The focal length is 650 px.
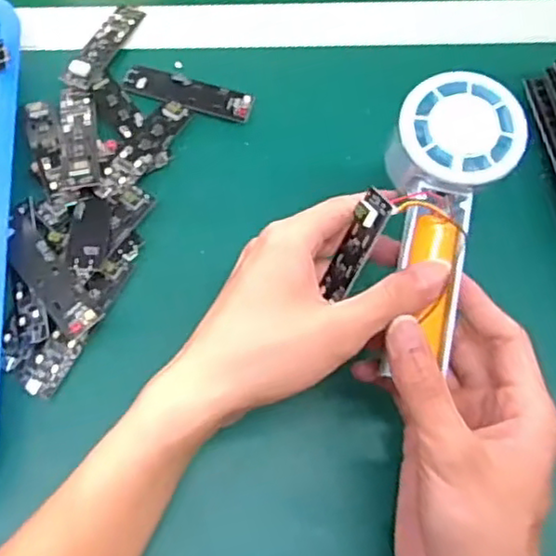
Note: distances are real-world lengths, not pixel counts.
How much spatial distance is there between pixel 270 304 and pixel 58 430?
0.514 feet

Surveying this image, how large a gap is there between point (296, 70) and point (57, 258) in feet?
0.719

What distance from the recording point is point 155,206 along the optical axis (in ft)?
1.323

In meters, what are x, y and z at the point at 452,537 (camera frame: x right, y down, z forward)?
(0.066, 0.100, 0.301)

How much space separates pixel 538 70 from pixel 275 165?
0.185 metres

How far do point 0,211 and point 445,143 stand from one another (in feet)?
0.811

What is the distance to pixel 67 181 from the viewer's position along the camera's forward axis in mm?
386

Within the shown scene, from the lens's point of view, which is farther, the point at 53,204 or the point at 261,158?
the point at 261,158

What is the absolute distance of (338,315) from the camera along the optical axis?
0.308m

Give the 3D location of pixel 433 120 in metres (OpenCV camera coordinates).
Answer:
(0.074, -0.079, 0.326)

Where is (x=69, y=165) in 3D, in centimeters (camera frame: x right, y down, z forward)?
(-13.1, -7.1, 38.8)

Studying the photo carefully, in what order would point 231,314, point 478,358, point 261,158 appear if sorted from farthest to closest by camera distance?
1. point 261,158
2. point 478,358
3. point 231,314

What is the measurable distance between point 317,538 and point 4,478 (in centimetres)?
17.0

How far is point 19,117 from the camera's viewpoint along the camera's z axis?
401 mm

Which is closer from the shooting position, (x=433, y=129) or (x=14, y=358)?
(x=433, y=129)

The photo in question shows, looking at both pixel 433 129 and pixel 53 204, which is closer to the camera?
pixel 433 129

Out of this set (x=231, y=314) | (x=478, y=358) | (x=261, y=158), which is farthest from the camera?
(x=261, y=158)

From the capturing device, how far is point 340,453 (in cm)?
37.7

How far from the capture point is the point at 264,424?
1.242 feet

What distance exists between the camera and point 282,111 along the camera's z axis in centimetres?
45.2

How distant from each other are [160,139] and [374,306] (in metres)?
0.190

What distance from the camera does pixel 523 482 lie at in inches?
12.17

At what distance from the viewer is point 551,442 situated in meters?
0.320
